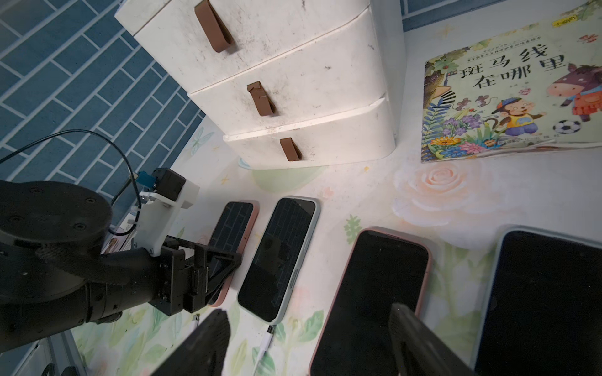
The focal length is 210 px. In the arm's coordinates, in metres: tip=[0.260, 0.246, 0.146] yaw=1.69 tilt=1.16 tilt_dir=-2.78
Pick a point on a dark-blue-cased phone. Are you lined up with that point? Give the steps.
Dark-blue-cased phone: pixel (547, 299)
Going straight down, the gripper lands at: (374, 339)
Gap right in the image ≈ 0.127 m
Gap up in the image ≈ 0.020 m
Image right, in the arm's axes = (cos(yaw), sin(yaw)) = (cos(1.69), sin(1.69)) = (-0.119, 0.993)
Image up, in the arm's axes = (-sin(yaw), cos(yaw)) = (-0.993, -0.119)
Move = gap right × image right + gap up × image up = 0.127 × (-0.119, 0.993) + 0.020 × (-0.993, -0.119) = (-0.035, 0.124) m
Target = tip + move = (0.260, 0.246) + (-0.035, 0.124) = (0.225, 0.370) m
Length of the move = √((-0.035)² + 0.124²) = 0.129 m
Lined up (within 0.02 m)? 0.129 ≥ 0.02, so no
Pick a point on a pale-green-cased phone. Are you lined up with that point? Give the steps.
Pale-green-cased phone: pixel (280, 254)
Going straight down, the gripper lands at: (374, 339)
Gap right in the image ≈ -0.102 m
Gap up in the image ≈ 0.090 m
Image right, in the arm's axes = (cos(yaw), sin(yaw)) = (cos(1.69), sin(1.69)) = (-0.119, 0.993)
Image up, in the arm's axes = (-sin(yaw), cos(yaw)) = (-0.993, -0.119)
Move = gap right × image right + gap up × image up = -0.102 × (-0.119, 0.993) + 0.090 × (-0.993, -0.119) = (-0.077, -0.112) m
Target = tip + move = (0.260, 0.246) + (-0.077, -0.112) = (0.183, 0.134) m
Length of the move = √((-0.077)² + (-0.112)²) = 0.136 m
Lined up (within 0.02 m)? 0.136 ≥ 0.02, so no
